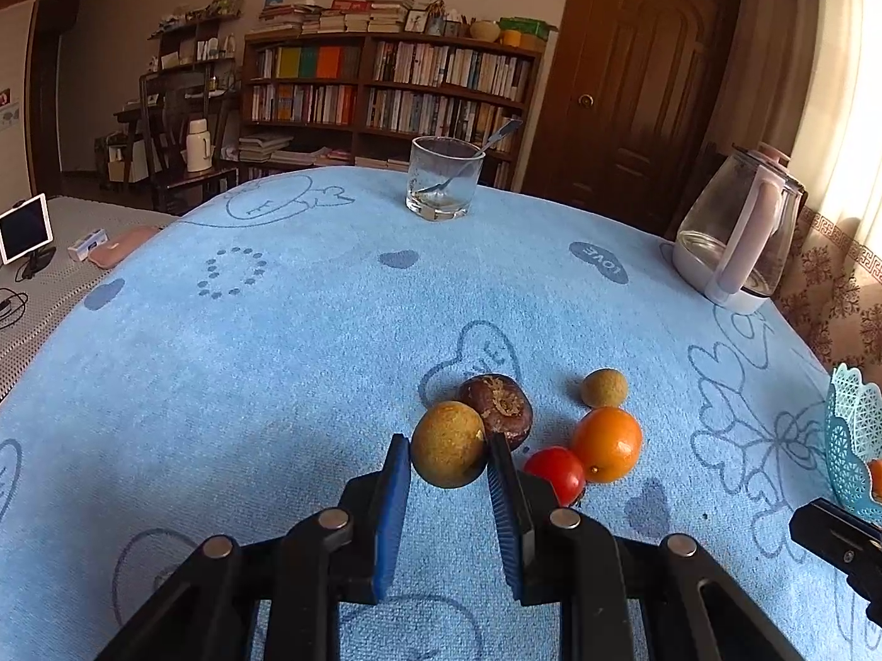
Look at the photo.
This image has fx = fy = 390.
How broad is the brownish-green round fruit at (x=446, y=443)? No need to be exact.
Answer:
~22 mm
Report the point-to-point distance between the red tomato at (x=559, y=466) and the dark brown fruit at (x=496, y=398). No need to be exact.
Answer:
~46 mm
Determine the distance from the kettle at (x=734, y=238) to the brownish-green round fruit at (x=446, y=443). No need to be exact.
Answer:
~386 mm
